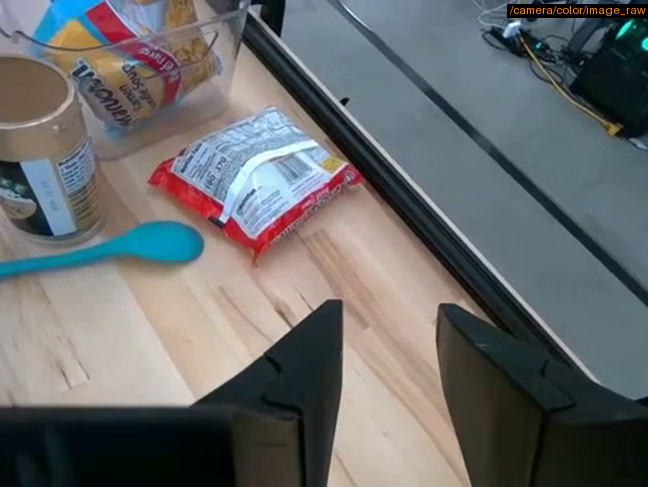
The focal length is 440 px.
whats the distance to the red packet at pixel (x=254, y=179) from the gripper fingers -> ~24.4 centimetres
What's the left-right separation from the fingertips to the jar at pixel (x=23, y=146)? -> 18.3 centimetres to the left
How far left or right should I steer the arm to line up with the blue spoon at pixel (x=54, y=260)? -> 21.0 centimetres to the left
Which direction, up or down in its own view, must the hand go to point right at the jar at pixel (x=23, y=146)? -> up
